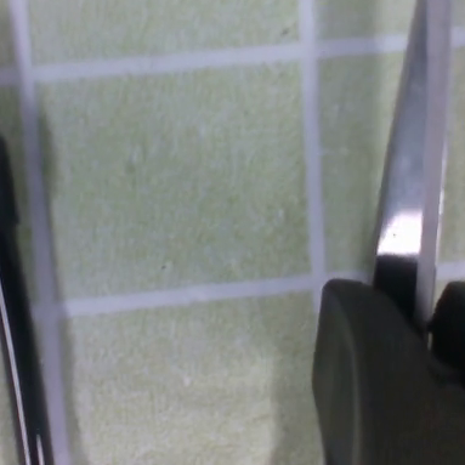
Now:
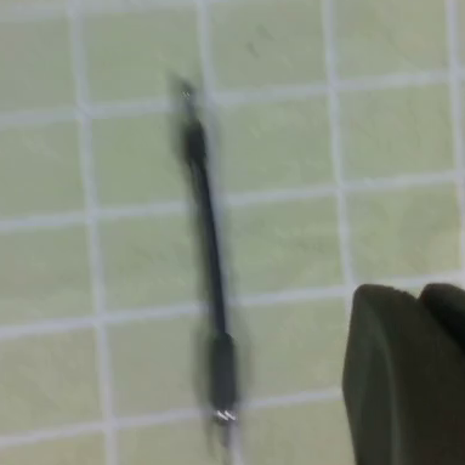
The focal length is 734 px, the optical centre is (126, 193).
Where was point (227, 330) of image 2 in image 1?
out of view
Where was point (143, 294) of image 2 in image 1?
out of view
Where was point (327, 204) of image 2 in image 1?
[282, 314]
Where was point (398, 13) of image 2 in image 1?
out of view
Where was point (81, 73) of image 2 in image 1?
out of view
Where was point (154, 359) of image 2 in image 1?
out of view
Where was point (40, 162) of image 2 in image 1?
out of view
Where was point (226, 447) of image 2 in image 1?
out of view
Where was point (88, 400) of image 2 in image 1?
out of view
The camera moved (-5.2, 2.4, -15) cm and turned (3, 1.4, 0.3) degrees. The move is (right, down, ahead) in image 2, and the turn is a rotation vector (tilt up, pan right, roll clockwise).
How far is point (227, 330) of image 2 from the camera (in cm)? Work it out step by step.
Match in image 1: out of view, so can't triangulate
Depth ≈ 27.8 cm
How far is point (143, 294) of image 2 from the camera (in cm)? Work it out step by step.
Match in image 1: out of view, so can't triangulate
Depth ≈ 27.4 cm
